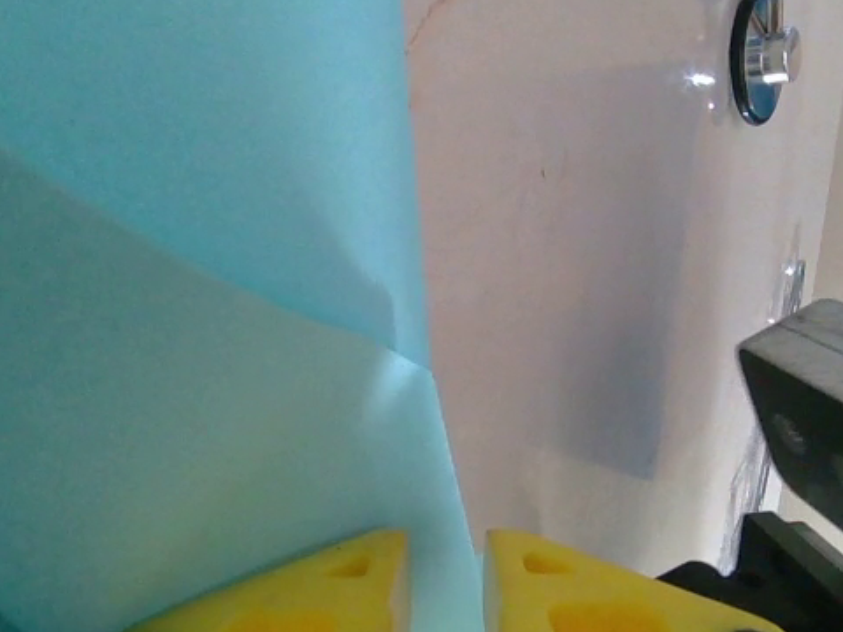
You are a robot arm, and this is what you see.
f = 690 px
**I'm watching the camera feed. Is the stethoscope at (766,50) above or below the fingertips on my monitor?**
The stethoscope at (766,50) appears above the fingertips in the photo.

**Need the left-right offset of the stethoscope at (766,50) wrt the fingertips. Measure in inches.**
4.3 inches right or so.

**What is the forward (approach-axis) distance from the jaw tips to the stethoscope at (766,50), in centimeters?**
It's 17.8 centimeters.

